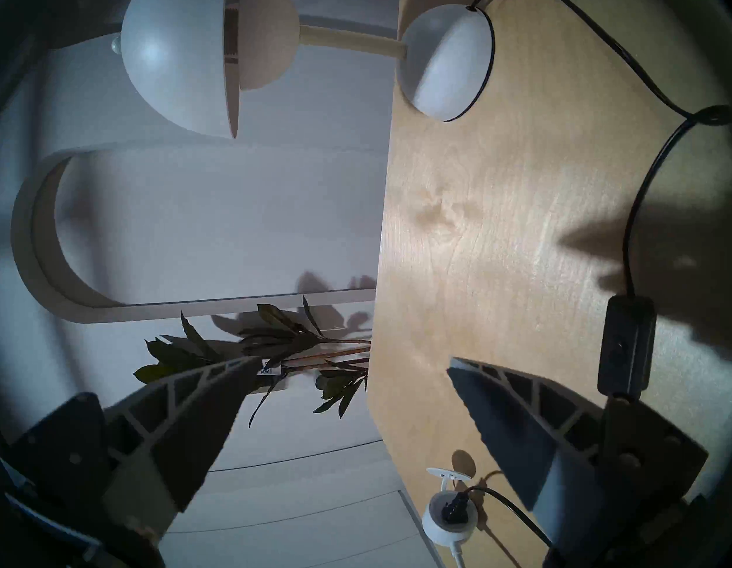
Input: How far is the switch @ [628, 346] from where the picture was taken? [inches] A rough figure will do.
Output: 5 in, roughly.
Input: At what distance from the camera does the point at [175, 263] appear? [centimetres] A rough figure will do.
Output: It's about 137 cm away.
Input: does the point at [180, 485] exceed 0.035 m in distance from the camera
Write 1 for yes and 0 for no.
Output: 1
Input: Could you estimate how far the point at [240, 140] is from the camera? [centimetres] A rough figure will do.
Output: Around 125 cm.
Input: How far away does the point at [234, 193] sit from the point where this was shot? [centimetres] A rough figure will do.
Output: The point at [234, 193] sits about 136 cm away.
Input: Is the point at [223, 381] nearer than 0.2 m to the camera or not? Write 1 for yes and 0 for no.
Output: 1
